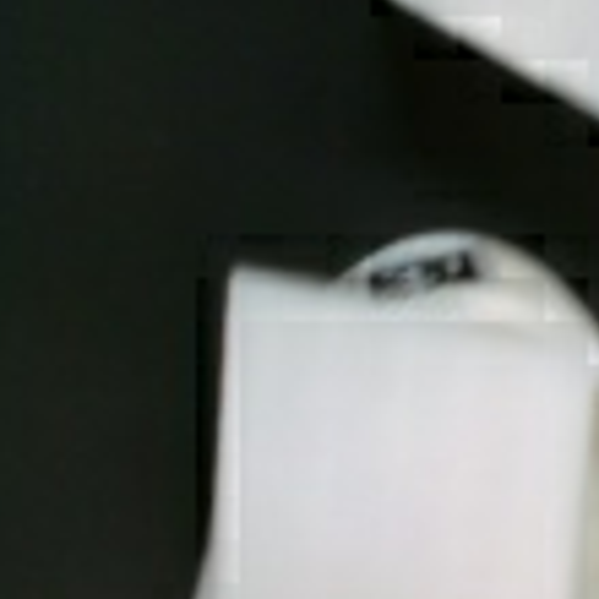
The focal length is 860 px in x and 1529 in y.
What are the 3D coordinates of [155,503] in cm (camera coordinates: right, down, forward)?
(-2.9, 2.3, 18.0)

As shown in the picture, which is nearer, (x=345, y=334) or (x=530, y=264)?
(x=345, y=334)

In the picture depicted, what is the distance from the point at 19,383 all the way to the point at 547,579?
4.92 inches

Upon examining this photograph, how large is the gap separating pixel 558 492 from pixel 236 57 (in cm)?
10.4

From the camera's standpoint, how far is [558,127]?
0.17 meters

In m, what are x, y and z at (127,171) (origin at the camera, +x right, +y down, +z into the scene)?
(-0.032, -0.014, 0.172)

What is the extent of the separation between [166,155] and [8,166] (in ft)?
0.09

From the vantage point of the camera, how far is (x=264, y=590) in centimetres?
8.0

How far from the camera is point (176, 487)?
180 millimetres

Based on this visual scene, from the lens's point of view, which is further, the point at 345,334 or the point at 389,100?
the point at 389,100

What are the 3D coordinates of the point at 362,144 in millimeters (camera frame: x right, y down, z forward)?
(12, -17, 170)

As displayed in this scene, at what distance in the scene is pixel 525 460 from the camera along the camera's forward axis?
0.08 meters

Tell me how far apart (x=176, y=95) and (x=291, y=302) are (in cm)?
9.7

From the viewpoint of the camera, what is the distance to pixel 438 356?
0.254 ft

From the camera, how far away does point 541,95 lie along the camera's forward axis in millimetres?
168

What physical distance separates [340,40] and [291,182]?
0.72 inches

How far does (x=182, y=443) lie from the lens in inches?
7.02

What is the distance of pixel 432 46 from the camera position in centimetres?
16.7

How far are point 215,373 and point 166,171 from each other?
0.080 feet

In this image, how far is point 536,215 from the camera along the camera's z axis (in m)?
0.17
